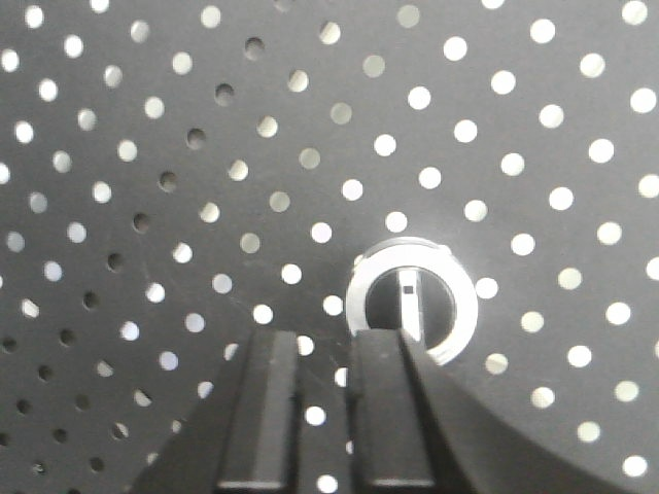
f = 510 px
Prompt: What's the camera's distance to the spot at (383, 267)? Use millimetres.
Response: It's 141 millimetres away.

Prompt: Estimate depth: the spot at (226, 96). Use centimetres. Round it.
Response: 16 centimetres or so.

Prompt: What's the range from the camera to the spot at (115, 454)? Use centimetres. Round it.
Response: About 18 centimetres.

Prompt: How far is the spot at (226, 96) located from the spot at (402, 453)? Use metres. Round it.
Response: Around 0.12 metres.

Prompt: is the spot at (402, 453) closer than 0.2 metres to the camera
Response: Yes.

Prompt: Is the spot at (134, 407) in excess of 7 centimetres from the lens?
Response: Yes.

